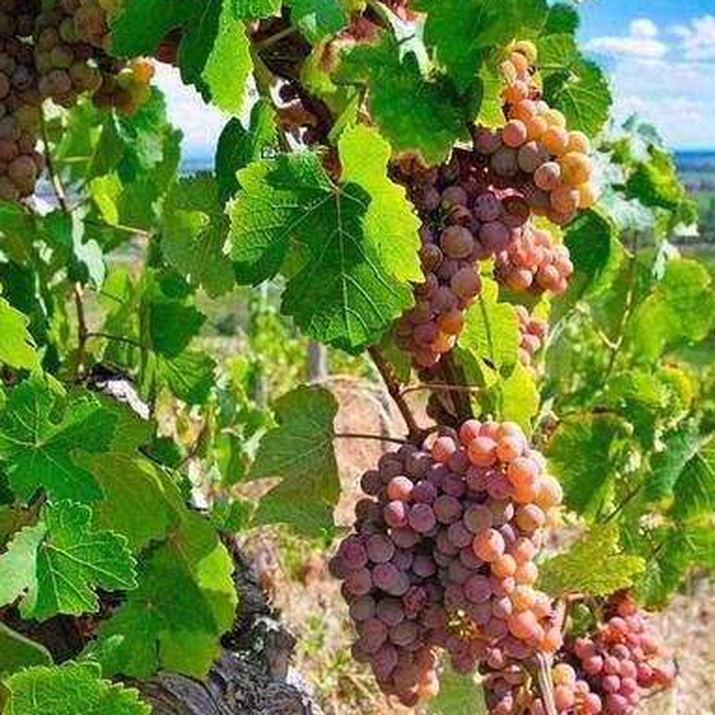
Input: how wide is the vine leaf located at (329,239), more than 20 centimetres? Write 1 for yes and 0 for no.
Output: 0
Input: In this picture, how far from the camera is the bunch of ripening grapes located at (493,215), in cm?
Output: 101.7 centimetres
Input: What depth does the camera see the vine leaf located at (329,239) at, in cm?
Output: 97.2 centimetres
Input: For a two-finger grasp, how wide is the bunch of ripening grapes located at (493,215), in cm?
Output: 10.6 centimetres
